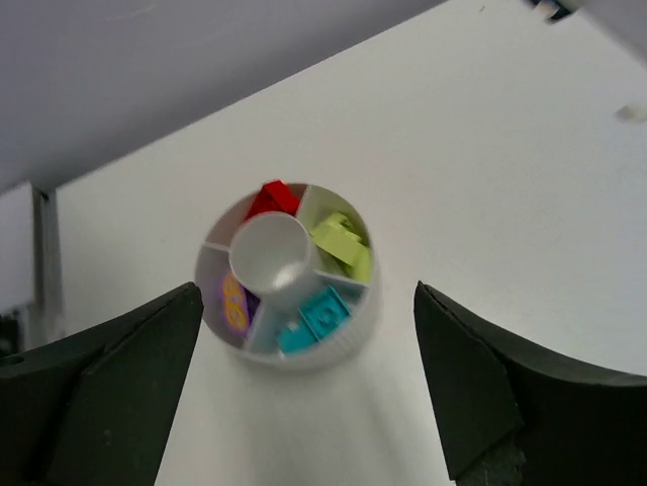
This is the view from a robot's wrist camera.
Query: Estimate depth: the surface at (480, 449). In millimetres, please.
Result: 89 millimetres
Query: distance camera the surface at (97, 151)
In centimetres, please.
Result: 55 centimetres
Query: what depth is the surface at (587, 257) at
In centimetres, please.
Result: 35 centimetres
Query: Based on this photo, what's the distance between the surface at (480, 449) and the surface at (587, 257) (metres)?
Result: 0.33 metres
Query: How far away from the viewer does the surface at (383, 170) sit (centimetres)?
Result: 43 centimetres
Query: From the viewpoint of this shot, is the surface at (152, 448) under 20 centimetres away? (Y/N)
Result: Y
